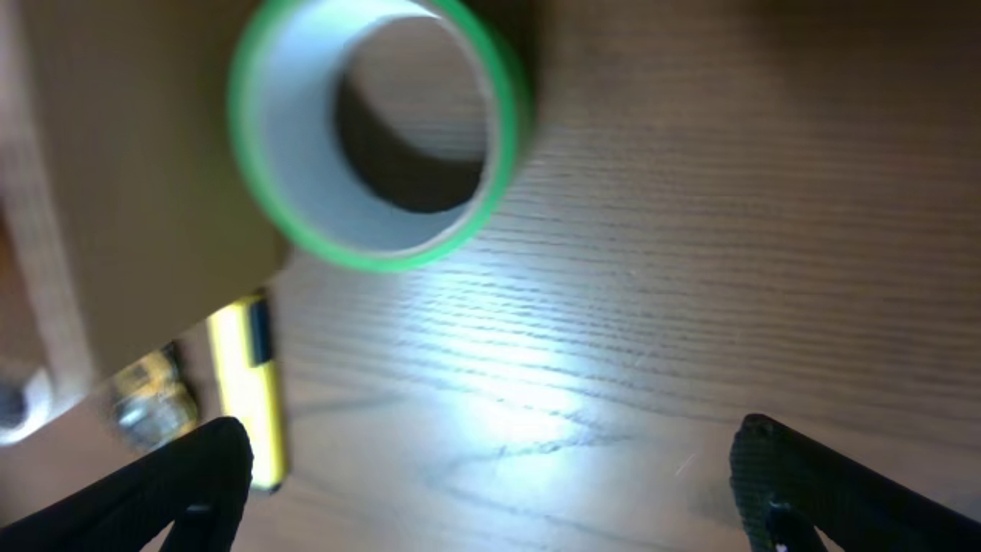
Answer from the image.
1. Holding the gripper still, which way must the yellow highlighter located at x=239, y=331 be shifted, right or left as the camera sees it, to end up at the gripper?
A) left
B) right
B
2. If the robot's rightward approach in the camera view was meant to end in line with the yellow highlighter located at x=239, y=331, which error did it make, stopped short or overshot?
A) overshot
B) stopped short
A
